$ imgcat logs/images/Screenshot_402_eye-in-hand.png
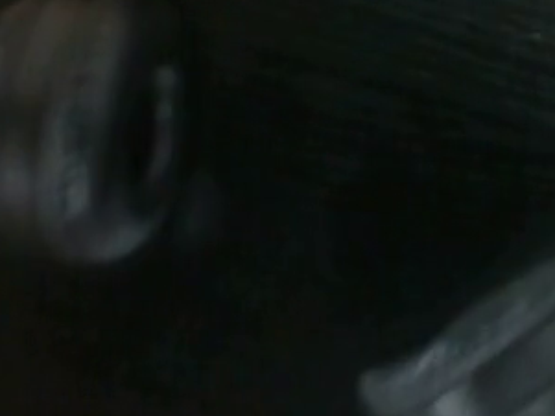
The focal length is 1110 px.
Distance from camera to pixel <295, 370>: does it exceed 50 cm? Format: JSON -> {"estimate": false}
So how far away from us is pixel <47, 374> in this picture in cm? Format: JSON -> {"estimate_cm": 32.3}
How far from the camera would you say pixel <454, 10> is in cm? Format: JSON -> {"estimate_cm": 30.2}
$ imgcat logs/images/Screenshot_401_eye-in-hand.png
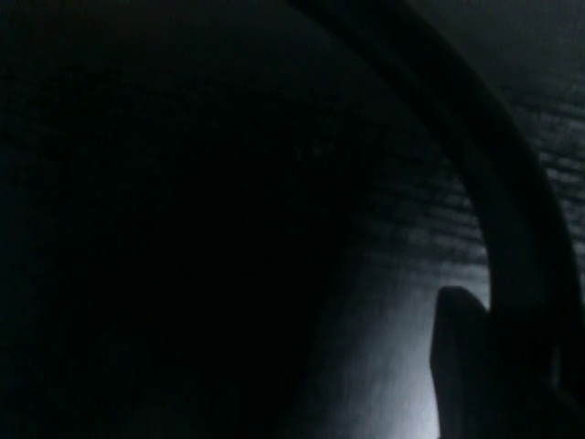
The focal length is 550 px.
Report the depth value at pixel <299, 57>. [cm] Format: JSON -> {"estimate_cm": 20.1}
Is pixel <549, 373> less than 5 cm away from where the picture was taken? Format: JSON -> {"estimate": false}
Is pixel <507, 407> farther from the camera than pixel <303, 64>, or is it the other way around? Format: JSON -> {"estimate": "pixel <303, 64>"}
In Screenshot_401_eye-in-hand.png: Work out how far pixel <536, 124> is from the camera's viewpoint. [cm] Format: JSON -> {"estimate_cm": 19.5}
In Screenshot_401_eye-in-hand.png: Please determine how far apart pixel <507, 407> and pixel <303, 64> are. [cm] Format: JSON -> {"estimate_cm": 15.3}
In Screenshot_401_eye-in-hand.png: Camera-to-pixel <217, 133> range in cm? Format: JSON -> {"estimate_cm": 20.7}
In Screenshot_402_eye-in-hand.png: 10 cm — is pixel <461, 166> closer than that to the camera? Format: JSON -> {"estimate": false}
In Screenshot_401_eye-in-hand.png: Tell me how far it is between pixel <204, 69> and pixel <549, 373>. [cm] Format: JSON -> {"estimate_cm": 15.8}
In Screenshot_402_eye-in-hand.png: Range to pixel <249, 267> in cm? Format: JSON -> {"estimate_cm": 31.3}
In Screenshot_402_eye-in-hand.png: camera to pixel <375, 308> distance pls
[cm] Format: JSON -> {"estimate_cm": 30.6}
